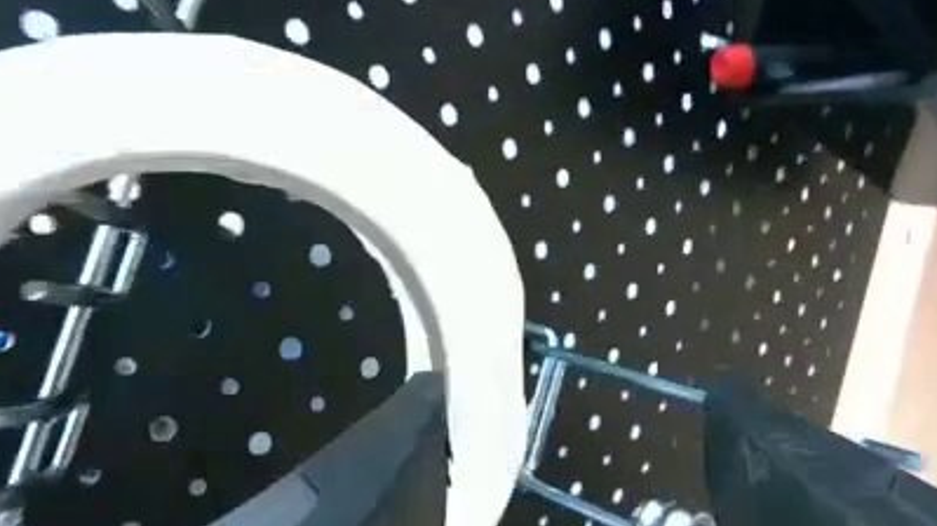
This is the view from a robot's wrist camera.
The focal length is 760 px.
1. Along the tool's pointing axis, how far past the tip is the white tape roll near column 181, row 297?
About 5.7 centimeters
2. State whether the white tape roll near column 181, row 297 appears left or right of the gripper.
Left
